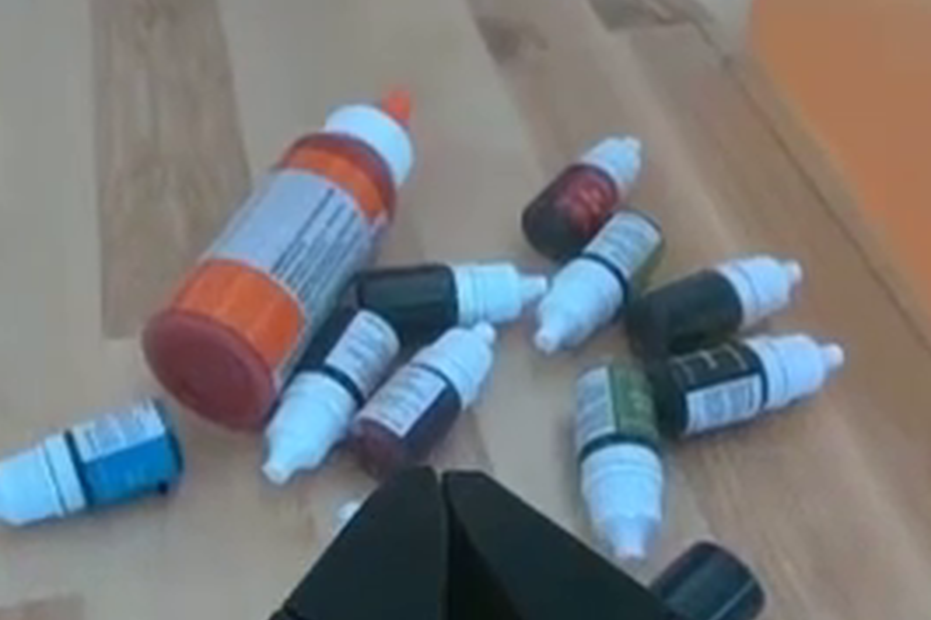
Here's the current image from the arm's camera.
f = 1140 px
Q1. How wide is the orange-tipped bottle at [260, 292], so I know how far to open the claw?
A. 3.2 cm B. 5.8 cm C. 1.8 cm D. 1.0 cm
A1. A

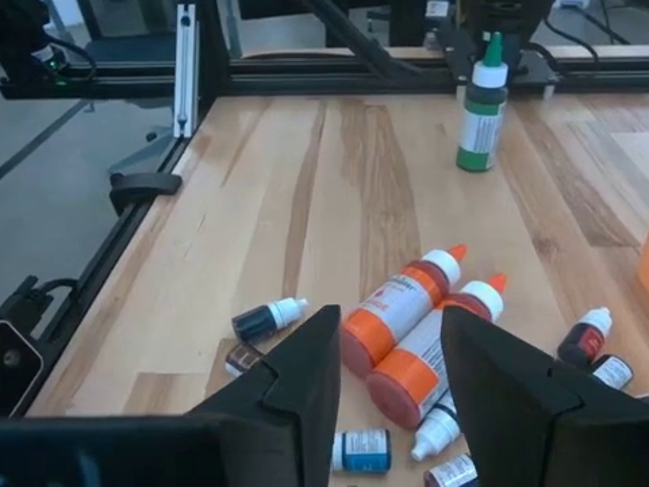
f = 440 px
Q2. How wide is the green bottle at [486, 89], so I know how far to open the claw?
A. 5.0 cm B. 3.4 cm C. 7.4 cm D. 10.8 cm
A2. B

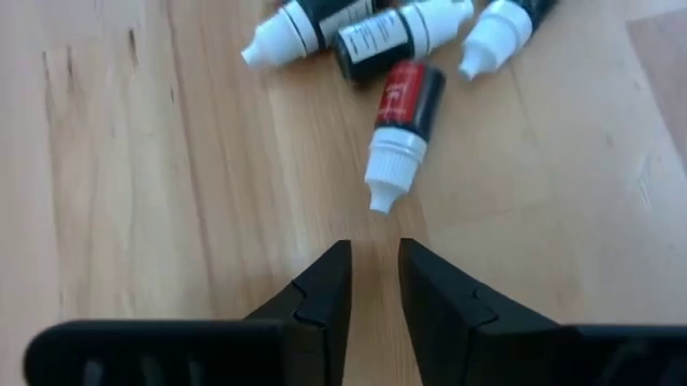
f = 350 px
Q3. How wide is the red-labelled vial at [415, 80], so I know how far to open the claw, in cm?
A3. 1.7 cm.

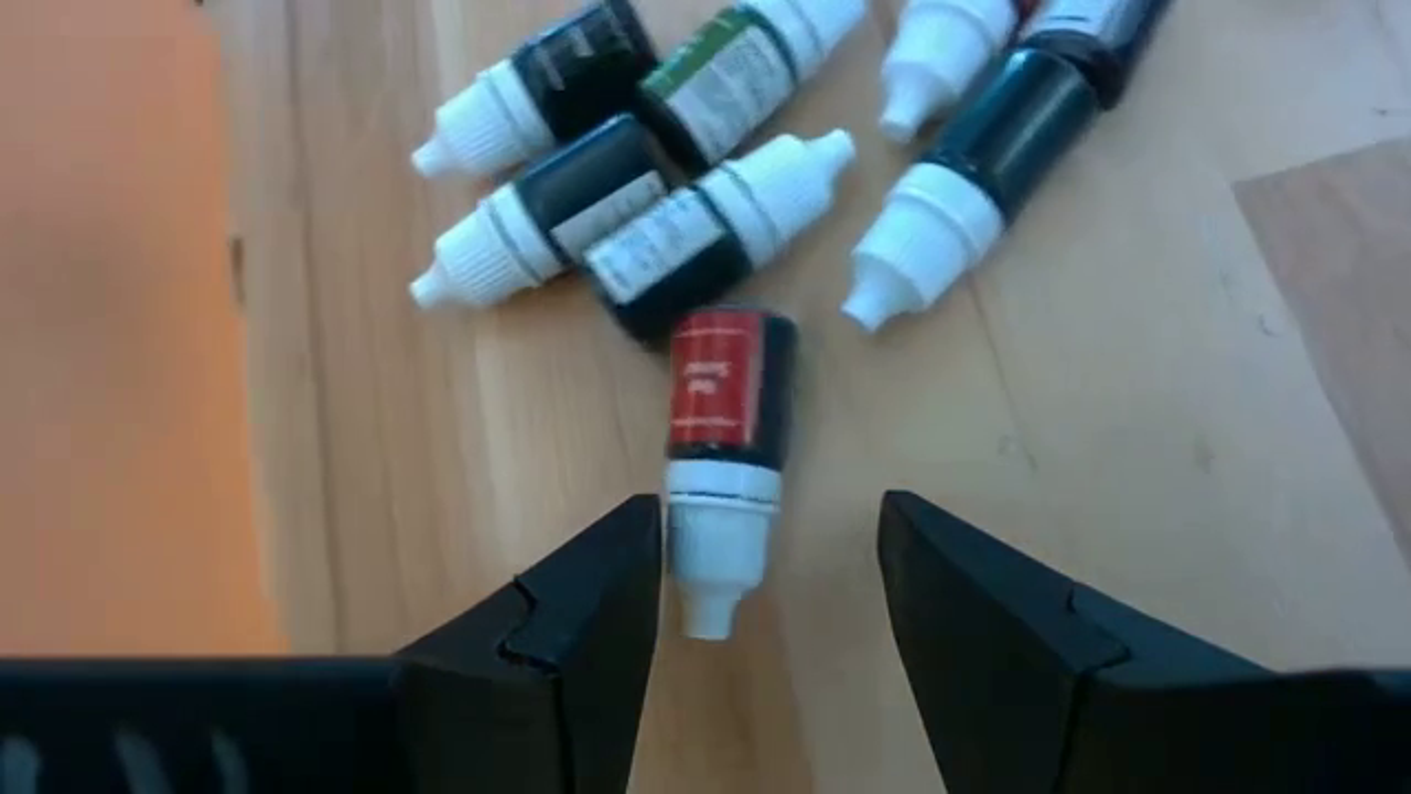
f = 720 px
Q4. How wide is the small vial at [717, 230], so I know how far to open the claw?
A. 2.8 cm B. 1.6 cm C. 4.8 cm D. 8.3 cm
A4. B

